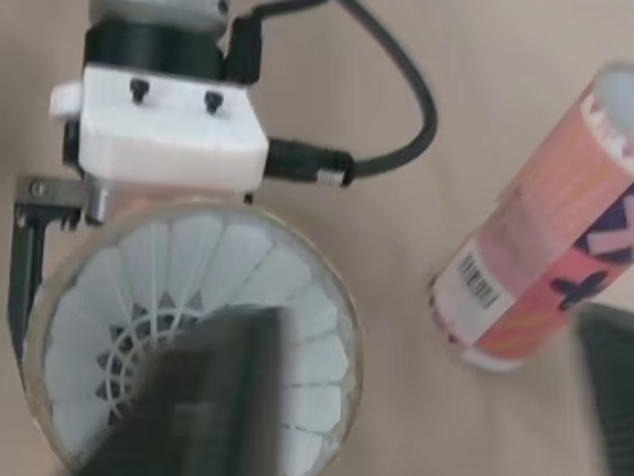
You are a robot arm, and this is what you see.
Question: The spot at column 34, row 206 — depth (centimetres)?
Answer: 23.7 centimeters

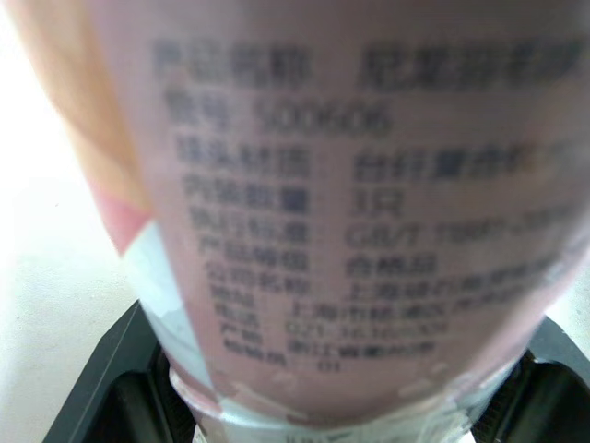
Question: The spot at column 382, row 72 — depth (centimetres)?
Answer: 3.9 centimeters

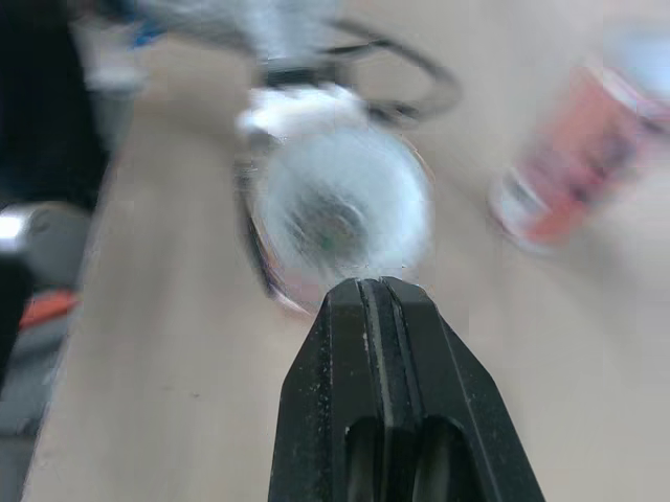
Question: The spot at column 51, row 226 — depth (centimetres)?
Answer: 37.7 centimeters

